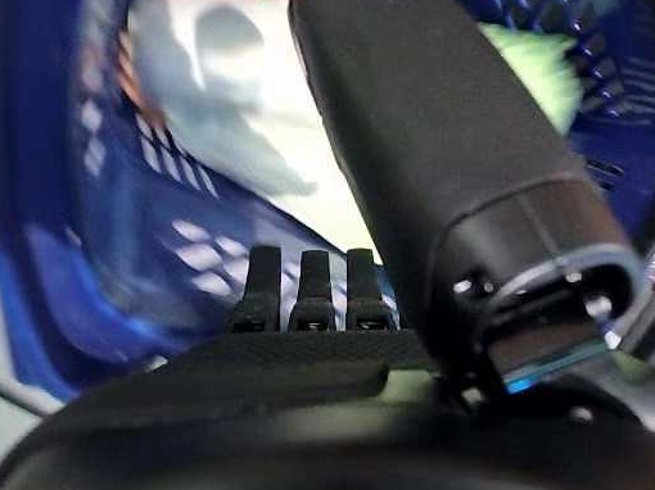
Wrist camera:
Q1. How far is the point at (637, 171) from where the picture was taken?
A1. The depth is 13.0 inches.

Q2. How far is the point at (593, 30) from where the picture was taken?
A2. The depth is 9.8 inches.

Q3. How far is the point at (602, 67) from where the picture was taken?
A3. The depth is 10.9 inches.

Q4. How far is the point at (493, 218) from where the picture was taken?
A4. The depth is 2.0 inches.

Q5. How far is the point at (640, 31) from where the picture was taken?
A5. The depth is 9.1 inches.

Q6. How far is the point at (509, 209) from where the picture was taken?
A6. The depth is 2.0 inches.

